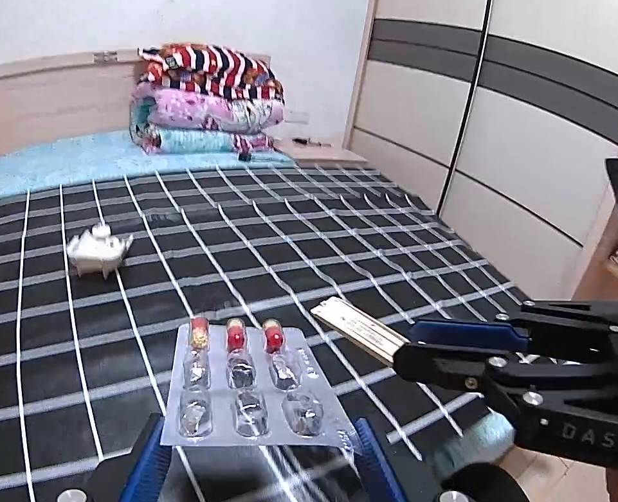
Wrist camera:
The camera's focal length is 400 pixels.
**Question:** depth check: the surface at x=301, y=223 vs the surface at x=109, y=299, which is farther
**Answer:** The surface at x=301, y=223 is deeper.

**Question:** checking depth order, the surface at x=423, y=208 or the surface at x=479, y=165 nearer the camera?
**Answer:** That's the surface at x=423, y=208.

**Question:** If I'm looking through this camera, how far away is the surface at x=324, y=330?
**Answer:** That's 329 millimeters.

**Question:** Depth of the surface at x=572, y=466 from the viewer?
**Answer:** I'd estimate 1108 millimeters.

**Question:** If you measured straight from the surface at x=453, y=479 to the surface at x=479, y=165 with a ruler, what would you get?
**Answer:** 1743 millimeters

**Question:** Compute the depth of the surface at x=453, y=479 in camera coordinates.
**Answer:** Around 439 millimeters.

